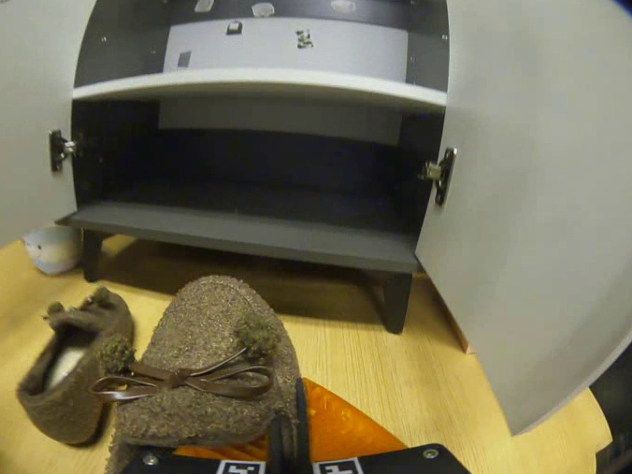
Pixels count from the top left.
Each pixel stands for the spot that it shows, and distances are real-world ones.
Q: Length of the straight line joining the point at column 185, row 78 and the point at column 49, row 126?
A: 19.8 centimetres
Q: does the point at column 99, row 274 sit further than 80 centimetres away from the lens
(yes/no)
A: no
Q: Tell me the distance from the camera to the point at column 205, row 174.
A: 54.3 centimetres
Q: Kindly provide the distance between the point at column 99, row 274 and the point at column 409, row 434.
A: 50.0 centimetres
